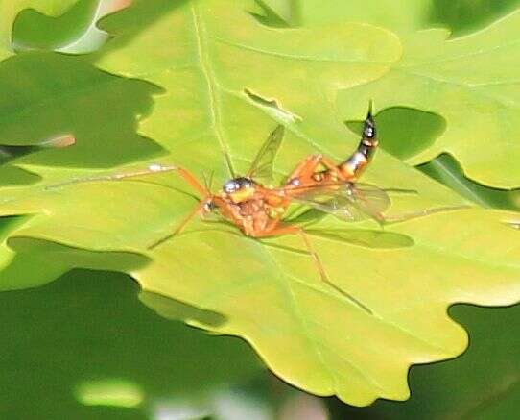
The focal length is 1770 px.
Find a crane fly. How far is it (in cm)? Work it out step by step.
Position in the image: (295, 187)
Edge pixels: (57, 185), (434, 210)
Apparent size = sqrt((434 - 57)^2 + (210 - 185)^2) = 378 px
Real size ≈ 3.6 cm
Distance from the camera = focal length * real size / apparent size = 1770 * 3.6 / 378 = 16.9 cm
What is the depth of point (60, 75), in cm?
17.8
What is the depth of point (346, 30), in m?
0.184
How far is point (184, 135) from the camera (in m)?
0.170
